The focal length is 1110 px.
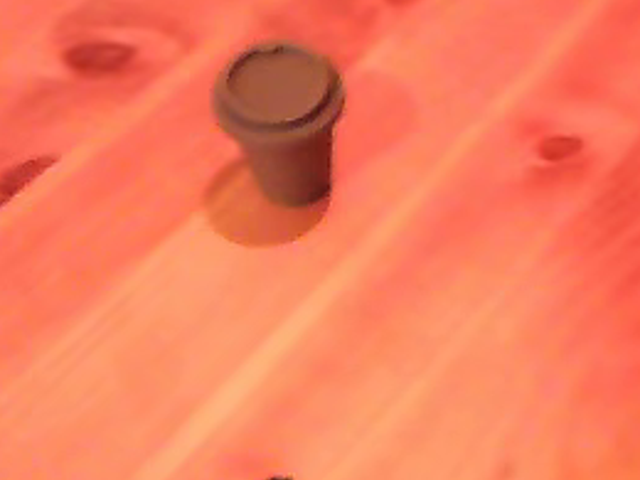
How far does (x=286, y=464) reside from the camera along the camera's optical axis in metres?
0.287

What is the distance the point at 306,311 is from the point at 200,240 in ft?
0.133

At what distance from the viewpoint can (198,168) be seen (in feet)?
1.146

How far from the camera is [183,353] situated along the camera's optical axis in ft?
1.017

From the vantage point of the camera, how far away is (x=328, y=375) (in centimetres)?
30.1

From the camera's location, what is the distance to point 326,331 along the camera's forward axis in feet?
1.016

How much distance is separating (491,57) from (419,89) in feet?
0.092

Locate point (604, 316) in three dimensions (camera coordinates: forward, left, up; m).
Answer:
(0.303, -0.079, -0.021)

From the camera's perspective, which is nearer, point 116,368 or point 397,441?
point 397,441

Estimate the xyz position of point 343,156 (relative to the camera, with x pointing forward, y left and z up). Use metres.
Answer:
(0.347, -0.007, 0.026)

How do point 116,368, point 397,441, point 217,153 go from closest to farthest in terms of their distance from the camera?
point 397,441, point 116,368, point 217,153

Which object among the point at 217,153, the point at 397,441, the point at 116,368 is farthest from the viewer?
the point at 217,153

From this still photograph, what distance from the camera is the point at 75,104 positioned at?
0.370 m

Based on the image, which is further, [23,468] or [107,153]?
[107,153]

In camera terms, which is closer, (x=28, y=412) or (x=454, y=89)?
(x=28, y=412)

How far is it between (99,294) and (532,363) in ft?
0.400

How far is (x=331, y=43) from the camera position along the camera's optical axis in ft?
1.240

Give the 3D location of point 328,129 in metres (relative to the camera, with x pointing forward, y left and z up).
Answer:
(0.307, -0.002, 0.030)

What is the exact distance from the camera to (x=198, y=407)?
11.79 inches

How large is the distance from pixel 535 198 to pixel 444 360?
63 millimetres

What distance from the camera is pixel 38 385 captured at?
0.309 m

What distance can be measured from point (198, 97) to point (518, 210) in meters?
0.111

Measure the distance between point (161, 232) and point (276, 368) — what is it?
0.194 feet
